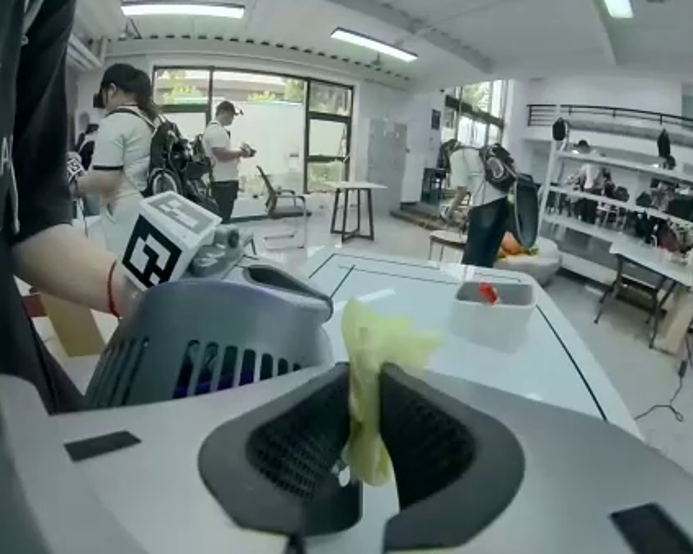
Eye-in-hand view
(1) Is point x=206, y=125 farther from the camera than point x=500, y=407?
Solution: Yes.
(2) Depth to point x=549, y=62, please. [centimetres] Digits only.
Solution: 189
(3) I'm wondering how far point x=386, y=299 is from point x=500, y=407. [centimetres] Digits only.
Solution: 41
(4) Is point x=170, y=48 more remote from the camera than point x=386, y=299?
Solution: Yes.
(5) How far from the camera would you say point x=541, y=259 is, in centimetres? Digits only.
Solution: 208
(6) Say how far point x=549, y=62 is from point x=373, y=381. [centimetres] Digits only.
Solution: 428
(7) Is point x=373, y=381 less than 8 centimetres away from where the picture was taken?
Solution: No.
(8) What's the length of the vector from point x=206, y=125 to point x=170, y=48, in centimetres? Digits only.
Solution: 133
